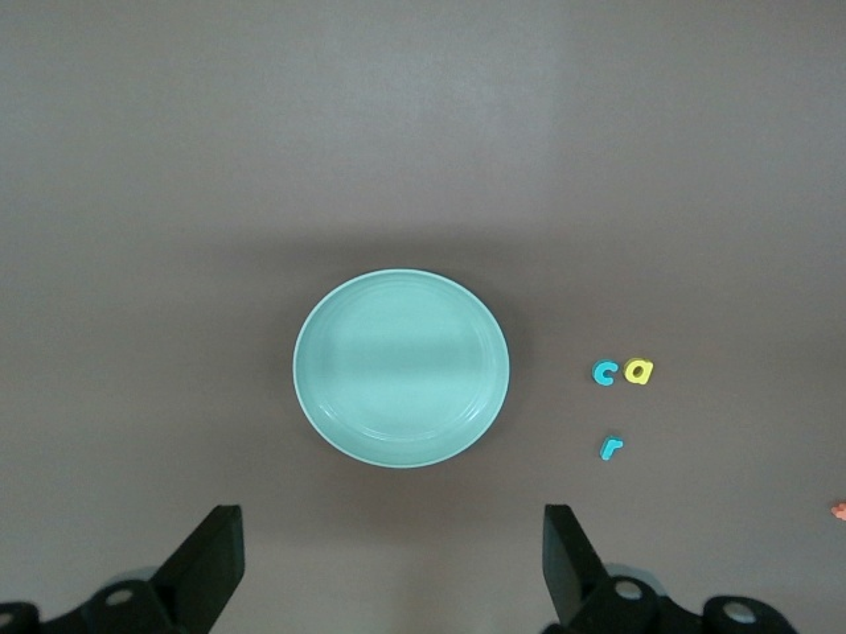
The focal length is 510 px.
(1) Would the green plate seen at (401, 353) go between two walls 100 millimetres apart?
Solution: No
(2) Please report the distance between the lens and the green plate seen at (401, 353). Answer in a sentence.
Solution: The depth of the green plate seen at (401, 353) is 0.486 metres.
